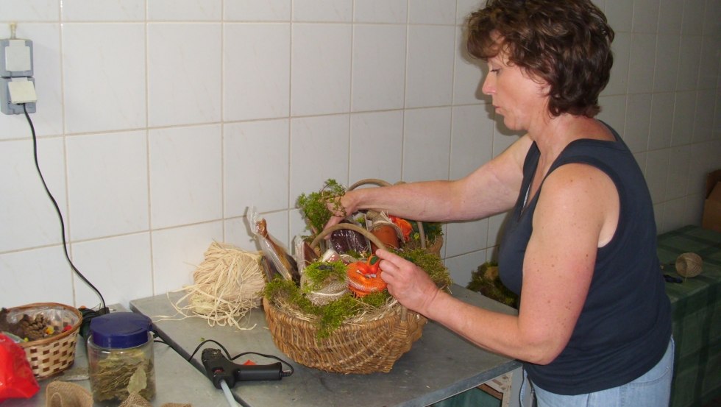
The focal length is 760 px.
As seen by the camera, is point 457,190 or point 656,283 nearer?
point 656,283

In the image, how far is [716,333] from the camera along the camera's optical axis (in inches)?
103

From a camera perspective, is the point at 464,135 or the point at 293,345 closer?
the point at 293,345

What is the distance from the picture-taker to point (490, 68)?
54.5 inches

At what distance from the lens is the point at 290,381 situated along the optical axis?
4.58 ft

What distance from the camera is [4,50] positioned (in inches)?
55.2

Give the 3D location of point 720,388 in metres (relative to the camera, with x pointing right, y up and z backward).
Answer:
(1.31, -0.67, -2.74)

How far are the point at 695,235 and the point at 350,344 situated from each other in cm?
219

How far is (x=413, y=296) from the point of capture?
1349 mm

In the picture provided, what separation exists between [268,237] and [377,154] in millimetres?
593

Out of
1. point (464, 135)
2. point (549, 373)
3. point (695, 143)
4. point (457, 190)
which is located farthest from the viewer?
point (695, 143)

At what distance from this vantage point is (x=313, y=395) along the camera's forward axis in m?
1.35

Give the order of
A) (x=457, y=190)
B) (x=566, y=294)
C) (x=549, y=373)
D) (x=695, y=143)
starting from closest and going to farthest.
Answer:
(x=566, y=294), (x=549, y=373), (x=457, y=190), (x=695, y=143)

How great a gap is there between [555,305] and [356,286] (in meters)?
0.37

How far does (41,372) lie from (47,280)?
284mm

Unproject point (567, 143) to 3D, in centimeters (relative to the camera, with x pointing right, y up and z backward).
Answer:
(37, 11, -135)

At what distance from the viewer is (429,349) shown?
1.57m

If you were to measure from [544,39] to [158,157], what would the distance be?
2.88 ft

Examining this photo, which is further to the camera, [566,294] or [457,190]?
[457,190]

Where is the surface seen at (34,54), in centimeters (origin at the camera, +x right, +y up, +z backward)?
(-64, 29, -147)

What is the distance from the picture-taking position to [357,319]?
1.35 meters

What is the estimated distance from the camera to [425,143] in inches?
85.9

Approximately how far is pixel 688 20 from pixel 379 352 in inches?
89.4
